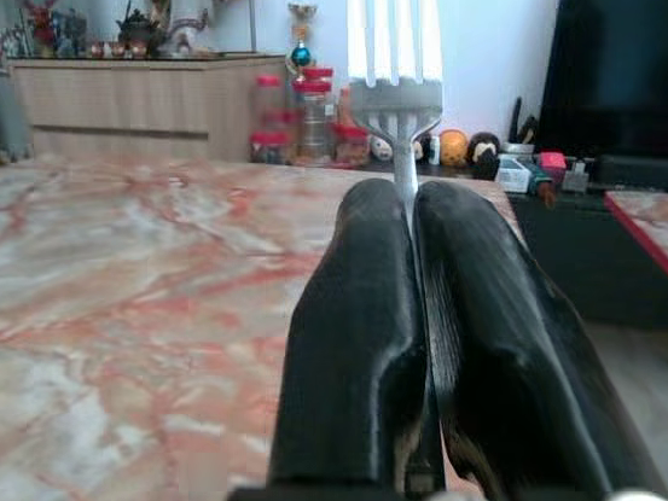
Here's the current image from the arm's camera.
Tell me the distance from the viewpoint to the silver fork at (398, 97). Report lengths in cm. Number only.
11
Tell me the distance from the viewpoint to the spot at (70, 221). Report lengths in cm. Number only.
58
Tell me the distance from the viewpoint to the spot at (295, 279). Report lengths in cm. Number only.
45
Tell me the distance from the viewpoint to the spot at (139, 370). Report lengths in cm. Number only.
33
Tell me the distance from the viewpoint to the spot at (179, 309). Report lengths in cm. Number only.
40
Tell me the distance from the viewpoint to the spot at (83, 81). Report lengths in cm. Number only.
117
